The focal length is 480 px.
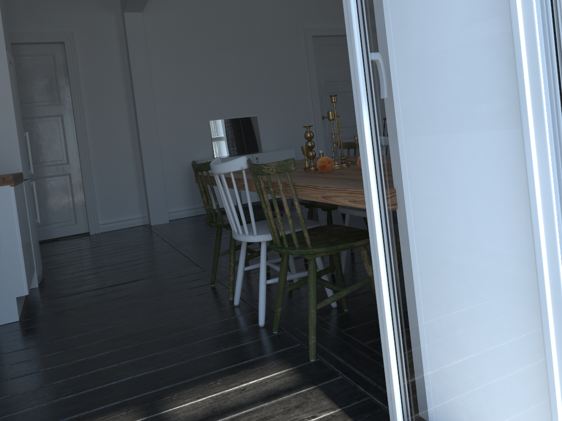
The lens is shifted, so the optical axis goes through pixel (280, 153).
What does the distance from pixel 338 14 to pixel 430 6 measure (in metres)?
9.07

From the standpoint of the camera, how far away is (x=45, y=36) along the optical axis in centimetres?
571

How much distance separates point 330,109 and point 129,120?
297cm

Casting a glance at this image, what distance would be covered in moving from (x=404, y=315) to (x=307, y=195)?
42.9 feet

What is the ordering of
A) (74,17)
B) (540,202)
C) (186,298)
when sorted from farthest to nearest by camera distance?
1. (74,17)
2. (186,298)
3. (540,202)

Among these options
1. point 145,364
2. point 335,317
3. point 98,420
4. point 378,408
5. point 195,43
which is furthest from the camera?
point 195,43

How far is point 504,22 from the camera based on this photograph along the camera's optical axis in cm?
1526

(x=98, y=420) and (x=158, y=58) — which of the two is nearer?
(x=98, y=420)

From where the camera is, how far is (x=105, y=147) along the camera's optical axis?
5.99m

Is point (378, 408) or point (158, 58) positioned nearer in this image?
point (378, 408)

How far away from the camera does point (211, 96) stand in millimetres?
6560

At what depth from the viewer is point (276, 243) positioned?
214cm

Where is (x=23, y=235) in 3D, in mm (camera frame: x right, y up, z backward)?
(-1664, -534, -3127)

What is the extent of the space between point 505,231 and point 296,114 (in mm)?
10873

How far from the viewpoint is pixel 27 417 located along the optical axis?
177cm

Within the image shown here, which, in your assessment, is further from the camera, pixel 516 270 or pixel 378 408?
pixel 516 270

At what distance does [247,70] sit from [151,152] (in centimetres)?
179

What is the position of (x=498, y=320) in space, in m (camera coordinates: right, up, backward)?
(6.41, -4.96, -14.25)

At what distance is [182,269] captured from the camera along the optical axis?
368 cm

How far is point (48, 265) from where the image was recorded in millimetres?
4410

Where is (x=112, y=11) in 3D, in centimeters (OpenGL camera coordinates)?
(-211, 178, -605)

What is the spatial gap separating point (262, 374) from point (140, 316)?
1.11 meters

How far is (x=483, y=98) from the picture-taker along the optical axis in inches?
611
